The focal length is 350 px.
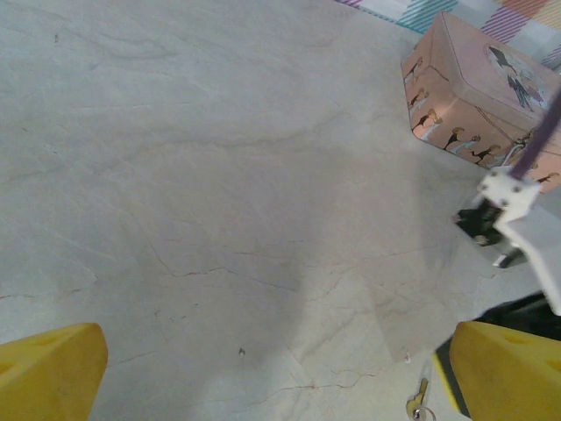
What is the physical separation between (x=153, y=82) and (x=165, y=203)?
0.429 ft

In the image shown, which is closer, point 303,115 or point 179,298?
point 179,298

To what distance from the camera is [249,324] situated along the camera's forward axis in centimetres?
23.8

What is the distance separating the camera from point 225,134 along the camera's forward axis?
0.319 m

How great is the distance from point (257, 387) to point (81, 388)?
158 millimetres

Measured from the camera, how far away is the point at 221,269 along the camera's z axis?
251mm

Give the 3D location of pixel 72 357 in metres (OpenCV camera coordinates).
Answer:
(-0.047, 0.034, 0.079)

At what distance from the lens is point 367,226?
0.328 meters

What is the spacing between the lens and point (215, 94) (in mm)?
342

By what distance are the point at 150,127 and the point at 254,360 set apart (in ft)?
0.668

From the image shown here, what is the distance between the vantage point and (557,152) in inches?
16.72

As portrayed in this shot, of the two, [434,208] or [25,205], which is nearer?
[25,205]

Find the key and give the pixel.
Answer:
(420,403)

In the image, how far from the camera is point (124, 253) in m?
0.231

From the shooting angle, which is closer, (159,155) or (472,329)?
(472,329)

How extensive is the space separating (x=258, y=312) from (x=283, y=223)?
81 millimetres

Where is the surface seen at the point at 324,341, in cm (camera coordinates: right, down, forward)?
(3.6, 9.6, 25.2)

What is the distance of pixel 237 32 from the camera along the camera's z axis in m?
0.410
